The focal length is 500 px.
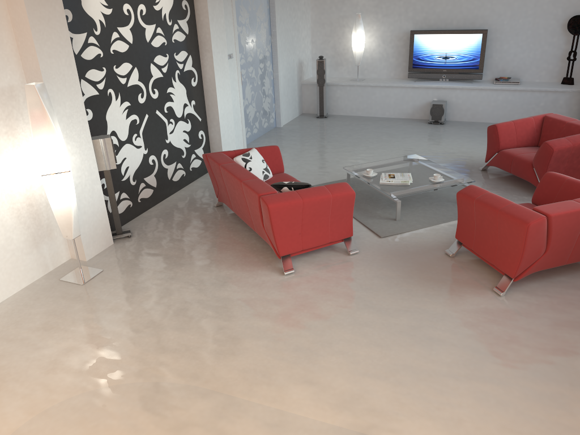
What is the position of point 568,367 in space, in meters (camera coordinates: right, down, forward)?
(1.86, 1.01, 3.36)

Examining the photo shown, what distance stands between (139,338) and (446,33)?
7.92 meters

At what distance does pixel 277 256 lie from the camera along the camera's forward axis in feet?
15.3

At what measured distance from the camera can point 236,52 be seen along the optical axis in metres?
7.60

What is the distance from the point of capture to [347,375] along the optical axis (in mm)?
3377

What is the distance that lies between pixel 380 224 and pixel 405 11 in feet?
19.1

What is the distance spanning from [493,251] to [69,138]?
12.8 ft

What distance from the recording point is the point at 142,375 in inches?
136

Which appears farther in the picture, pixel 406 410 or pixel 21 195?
pixel 21 195

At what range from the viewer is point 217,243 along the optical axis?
524 cm

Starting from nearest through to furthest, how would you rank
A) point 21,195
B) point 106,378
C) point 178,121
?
1. point 106,378
2. point 21,195
3. point 178,121

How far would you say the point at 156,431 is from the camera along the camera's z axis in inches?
119

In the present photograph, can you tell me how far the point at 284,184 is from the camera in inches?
187

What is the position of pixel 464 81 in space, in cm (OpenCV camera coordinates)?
(324, -252, 934)

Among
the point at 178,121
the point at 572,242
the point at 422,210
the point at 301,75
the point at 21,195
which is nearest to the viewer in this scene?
the point at 572,242

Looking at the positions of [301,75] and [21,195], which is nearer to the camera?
[21,195]

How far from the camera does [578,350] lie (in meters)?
3.51

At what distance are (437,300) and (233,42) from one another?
5155mm

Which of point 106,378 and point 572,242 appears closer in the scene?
point 106,378

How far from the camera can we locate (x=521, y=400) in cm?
311

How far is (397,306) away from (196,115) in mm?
4082

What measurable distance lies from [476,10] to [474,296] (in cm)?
682

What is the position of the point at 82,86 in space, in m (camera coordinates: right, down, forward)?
(-2.04, -1.29, 4.93)
